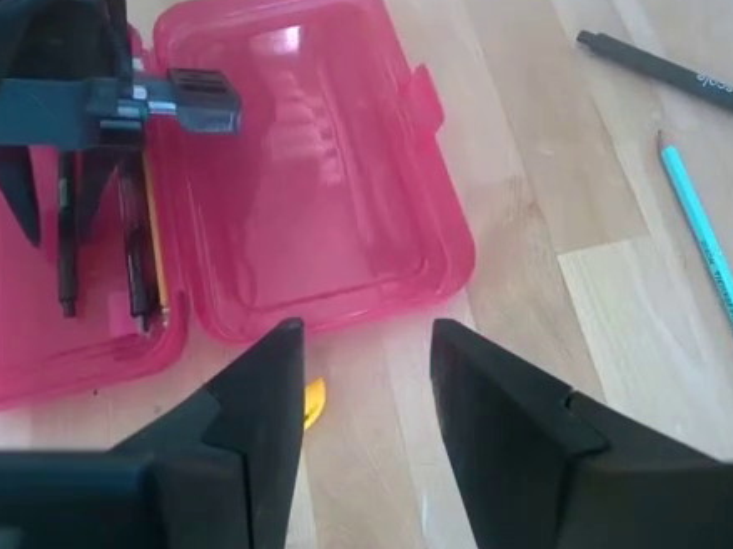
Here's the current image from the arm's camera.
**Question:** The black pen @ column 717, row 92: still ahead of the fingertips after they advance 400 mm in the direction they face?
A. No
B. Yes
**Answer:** A.

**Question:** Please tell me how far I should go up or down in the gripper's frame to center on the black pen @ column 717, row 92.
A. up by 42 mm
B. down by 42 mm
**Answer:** A.

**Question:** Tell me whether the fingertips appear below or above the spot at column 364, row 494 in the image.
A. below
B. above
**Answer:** B.

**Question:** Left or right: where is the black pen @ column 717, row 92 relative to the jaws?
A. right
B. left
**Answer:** A.

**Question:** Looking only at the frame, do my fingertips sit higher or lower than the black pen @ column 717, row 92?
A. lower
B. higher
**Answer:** A.

